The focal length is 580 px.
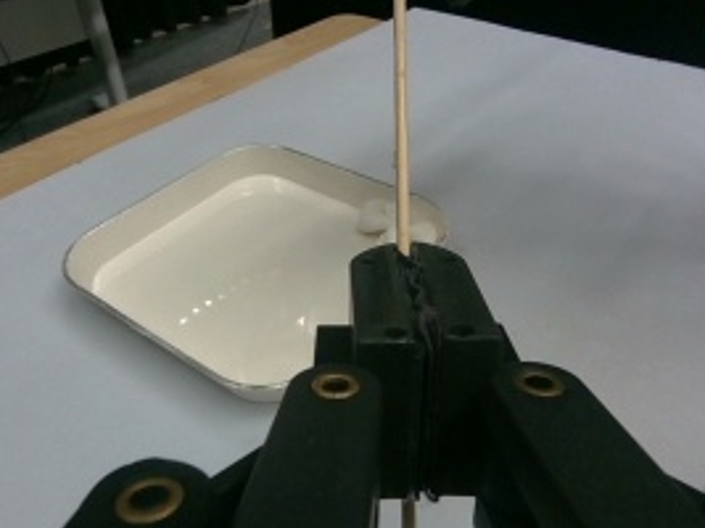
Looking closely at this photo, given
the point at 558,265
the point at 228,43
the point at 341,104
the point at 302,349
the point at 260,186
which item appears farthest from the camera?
the point at 228,43

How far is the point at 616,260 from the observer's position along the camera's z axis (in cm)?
29.8

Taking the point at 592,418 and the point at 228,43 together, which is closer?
the point at 592,418

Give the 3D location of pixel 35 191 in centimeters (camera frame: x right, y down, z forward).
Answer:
(-19.8, -4.5, 35.6)

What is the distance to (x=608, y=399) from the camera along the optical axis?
0.232 meters

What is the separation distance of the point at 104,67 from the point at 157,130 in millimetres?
1497

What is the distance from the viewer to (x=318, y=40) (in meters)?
0.590

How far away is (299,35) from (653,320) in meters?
0.477

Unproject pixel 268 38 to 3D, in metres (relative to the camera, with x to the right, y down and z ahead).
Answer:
(-0.345, -0.922, 2.353)

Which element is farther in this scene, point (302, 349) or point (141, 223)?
point (141, 223)

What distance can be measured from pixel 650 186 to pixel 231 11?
2.586 meters

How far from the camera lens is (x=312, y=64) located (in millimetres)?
503

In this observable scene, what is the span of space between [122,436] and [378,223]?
16.6 cm

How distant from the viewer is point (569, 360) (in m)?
0.248

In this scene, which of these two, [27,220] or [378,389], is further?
[27,220]

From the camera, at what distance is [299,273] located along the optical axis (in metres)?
0.292

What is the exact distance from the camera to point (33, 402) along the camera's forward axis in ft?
0.772

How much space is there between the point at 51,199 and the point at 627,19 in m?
0.761

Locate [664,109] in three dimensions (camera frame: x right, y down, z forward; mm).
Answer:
(232, -115, 427)

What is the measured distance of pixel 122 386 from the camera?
0.790 feet

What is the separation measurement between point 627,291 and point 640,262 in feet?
0.087

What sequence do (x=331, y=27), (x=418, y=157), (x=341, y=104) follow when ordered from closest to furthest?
(x=418, y=157), (x=341, y=104), (x=331, y=27)

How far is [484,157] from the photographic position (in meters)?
0.378
